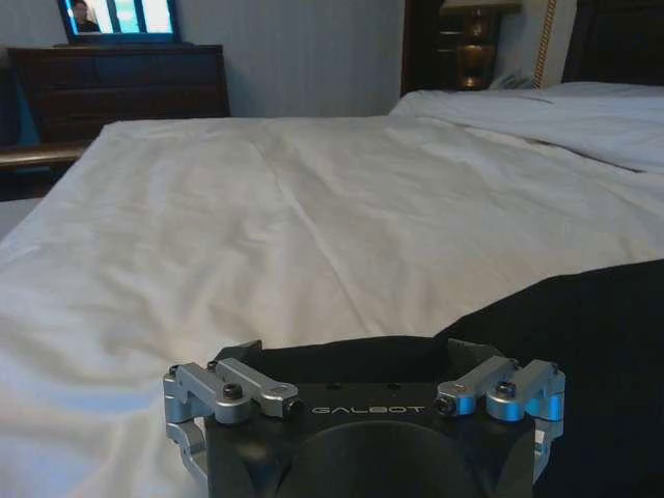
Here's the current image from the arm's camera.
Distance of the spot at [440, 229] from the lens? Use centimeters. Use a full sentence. From the lens, the spot at [440, 229] is about 53.0 centimeters away.
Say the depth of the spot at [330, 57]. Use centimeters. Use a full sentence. In camera coordinates, the spot at [330, 57] has a depth of 330.9 centimeters.
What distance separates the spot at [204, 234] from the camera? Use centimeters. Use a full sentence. Measured from the camera, the spot at [204, 234] is 51.4 centimeters away.
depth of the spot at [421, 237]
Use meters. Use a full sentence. From the lens, the spot at [421, 237] is about 0.511 meters away.
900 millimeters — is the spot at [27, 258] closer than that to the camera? yes
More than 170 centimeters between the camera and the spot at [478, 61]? yes
